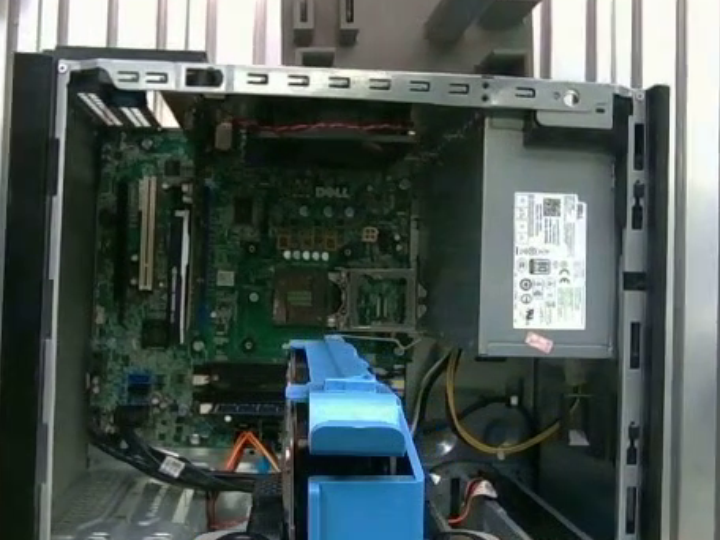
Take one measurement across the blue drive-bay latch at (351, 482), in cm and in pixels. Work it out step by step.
Physical size ≈ 2.2 cm
Edges: (306, 486), (424, 477)
Apparent size = √((424 − 306)² + (486 − 477)²) = 118 px
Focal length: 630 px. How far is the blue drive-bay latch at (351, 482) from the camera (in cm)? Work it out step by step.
Depth = focal length × physical size ÷ apparent size = 630 × 2.2 ÷ 118 = 11.7 cm
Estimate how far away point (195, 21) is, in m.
0.511
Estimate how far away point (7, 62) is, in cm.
50.2
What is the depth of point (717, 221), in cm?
53.0
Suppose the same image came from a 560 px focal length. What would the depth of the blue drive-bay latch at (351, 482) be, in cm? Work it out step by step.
Depth = focal length × physical size ÷ apparent size = 560 × 2.2 ÷ 118 = 10.4 cm
